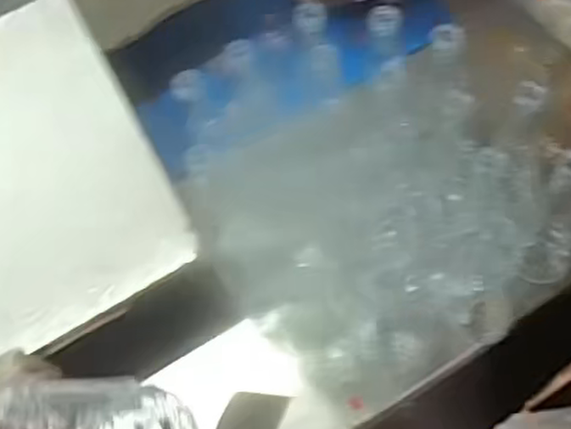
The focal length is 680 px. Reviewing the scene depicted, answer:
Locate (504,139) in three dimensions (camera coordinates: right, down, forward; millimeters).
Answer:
(221, -75, 665)

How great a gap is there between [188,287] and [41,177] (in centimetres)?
18.5

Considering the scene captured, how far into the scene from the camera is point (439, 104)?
26.31 inches

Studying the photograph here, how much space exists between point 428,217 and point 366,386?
189 mm

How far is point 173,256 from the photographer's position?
0.710 metres

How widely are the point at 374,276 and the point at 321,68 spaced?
22.3 centimetres

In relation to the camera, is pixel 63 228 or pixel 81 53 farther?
pixel 81 53

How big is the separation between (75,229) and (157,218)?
0.262 feet

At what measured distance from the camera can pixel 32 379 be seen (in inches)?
25.29

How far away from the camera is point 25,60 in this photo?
0.794m

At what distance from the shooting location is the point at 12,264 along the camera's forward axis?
70.2 centimetres

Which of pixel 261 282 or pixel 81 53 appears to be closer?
pixel 261 282

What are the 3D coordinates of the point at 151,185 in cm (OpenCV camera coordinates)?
(-13.7, -3.1, 72.4)

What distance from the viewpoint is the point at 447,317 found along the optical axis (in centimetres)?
71.5

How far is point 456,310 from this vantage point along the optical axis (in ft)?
2.339

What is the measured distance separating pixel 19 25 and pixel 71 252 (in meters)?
0.312

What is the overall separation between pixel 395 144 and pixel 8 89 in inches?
16.69

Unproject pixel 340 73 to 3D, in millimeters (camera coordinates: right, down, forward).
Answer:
(57, -143, 679)

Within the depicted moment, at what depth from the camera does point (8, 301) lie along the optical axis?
69.8 cm

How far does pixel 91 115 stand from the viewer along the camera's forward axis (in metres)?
0.744
